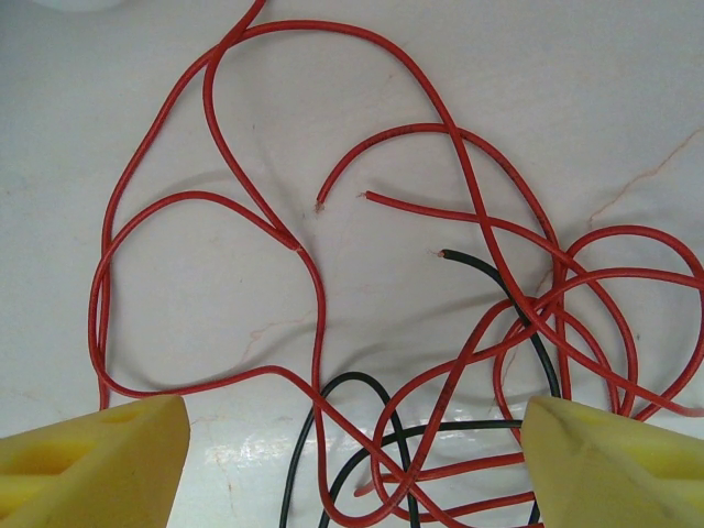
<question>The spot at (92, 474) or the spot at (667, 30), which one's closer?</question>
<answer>The spot at (92, 474).</answer>
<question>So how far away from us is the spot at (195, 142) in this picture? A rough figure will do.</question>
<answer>0.17 m.</answer>
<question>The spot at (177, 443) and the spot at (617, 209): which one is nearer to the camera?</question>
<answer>The spot at (177, 443).</answer>
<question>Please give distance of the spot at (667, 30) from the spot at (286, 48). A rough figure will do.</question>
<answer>0.13 m.</answer>
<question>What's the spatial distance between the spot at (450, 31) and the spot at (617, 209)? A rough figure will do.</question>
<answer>0.09 m.</answer>
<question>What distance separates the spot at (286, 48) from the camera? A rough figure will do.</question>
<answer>0.16 m.</answer>
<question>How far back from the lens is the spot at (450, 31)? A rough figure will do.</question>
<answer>0.16 m.</answer>
